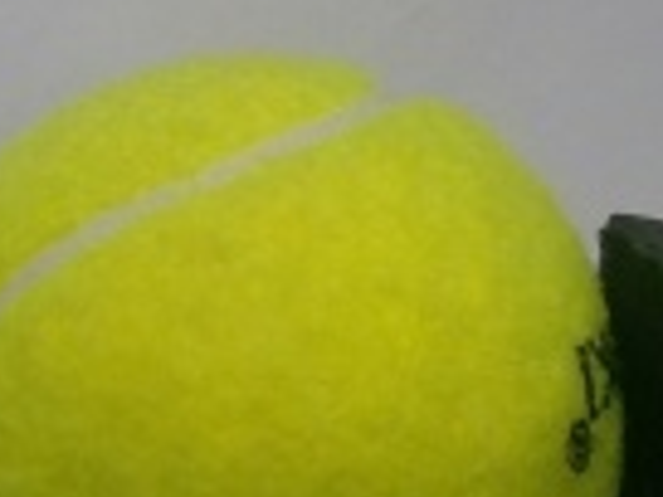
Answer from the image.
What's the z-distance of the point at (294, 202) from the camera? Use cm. 7.3 cm
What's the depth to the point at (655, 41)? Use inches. 10.2 in
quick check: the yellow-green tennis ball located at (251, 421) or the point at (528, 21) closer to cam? The yellow-green tennis ball located at (251, 421)
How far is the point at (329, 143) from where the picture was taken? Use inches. 3.0 in
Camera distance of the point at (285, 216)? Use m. 0.072 m
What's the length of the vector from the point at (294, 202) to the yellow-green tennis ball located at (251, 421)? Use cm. 1.6 cm
